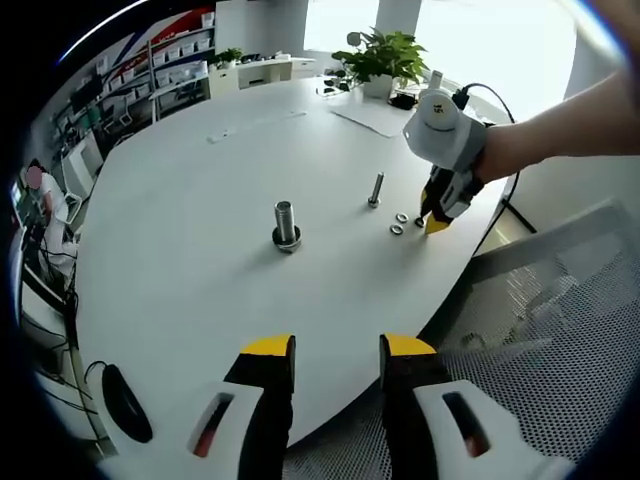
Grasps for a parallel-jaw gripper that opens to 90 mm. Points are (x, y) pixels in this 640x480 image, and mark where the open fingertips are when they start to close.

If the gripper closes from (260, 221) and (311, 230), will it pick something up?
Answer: Yes

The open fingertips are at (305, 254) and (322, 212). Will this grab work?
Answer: No

